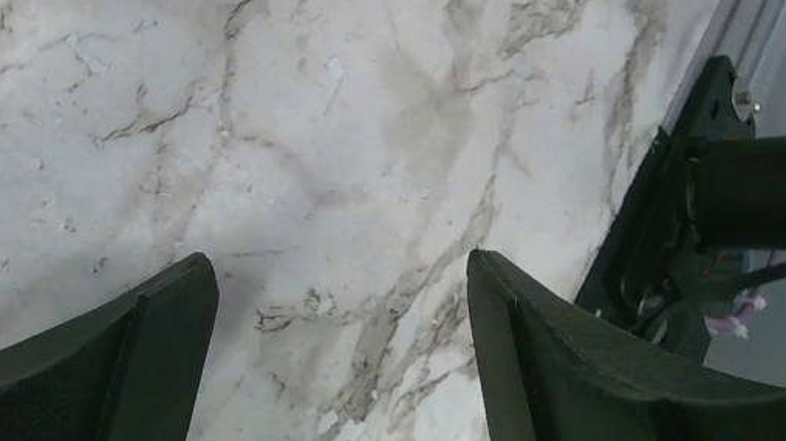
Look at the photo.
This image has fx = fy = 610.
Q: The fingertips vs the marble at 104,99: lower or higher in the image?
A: The fingertips are lower in the image.
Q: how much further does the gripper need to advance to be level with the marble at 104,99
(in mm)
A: 38 mm or so.
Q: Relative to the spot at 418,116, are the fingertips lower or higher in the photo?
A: In the photo, the fingertips appear lower than the spot at 418,116.
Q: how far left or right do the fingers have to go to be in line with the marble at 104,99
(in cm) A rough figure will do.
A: Estimate: 6 cm left.
